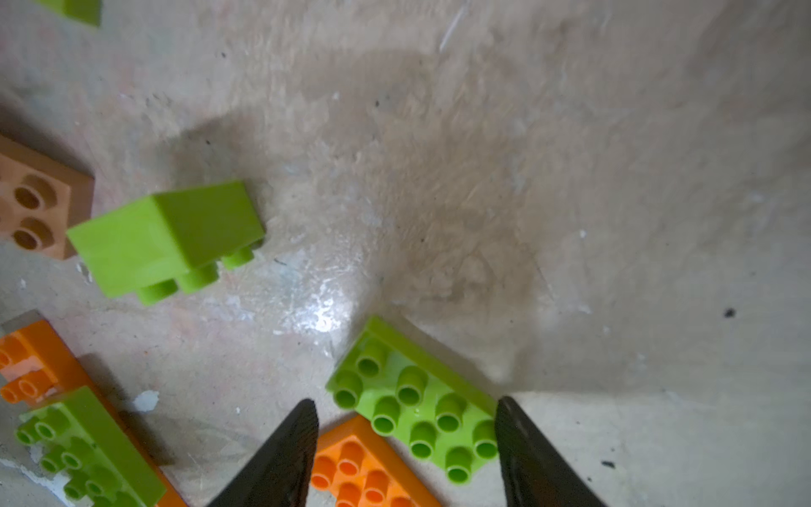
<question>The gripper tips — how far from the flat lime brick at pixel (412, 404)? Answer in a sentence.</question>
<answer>Measured from the fingertips, the flat lime brick at pixel (412, 404) is 5 millimetres away.</answer>
